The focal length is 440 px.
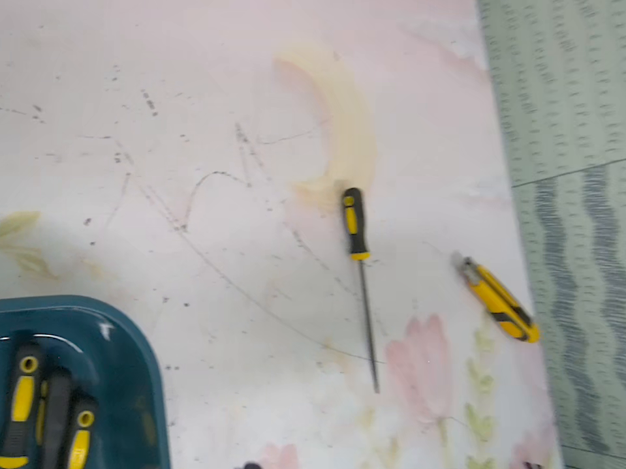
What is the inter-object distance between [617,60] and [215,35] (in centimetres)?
54.9

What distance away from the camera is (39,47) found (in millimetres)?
253

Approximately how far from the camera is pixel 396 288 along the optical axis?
0.47 metres

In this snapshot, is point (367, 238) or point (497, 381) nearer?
point (367, 238)

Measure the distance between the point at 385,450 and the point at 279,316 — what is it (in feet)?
0.54

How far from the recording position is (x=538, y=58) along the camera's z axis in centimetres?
73.5

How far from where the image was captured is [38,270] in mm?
234

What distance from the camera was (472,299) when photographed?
0.57 metres

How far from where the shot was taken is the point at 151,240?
0.953 ft

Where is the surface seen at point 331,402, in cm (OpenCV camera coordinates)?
(1.2, 13.4, 38.8)

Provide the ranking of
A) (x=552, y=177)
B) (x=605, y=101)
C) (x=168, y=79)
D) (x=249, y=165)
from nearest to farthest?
(x=168, y=79) < (x=249, y=165) < (x=605, y=101) < (x=552, y=177)

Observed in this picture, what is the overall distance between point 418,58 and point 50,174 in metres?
0.46

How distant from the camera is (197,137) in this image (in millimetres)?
331

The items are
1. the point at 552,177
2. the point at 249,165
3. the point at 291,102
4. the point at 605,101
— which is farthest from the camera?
the point at 552,177

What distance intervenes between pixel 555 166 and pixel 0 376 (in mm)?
735

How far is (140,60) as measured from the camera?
1.003ft

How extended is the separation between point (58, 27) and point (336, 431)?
36.4 cm

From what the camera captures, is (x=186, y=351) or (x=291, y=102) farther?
(x=291, y=102)

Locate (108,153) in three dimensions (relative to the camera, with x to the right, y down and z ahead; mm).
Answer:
(-139, -52, 277)

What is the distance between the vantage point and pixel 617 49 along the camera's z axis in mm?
674

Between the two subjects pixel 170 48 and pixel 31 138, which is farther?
pixel 170 48

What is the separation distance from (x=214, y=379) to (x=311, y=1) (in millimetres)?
354

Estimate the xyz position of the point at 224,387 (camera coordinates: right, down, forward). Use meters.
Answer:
(-0.066, 0.106, 0.315)
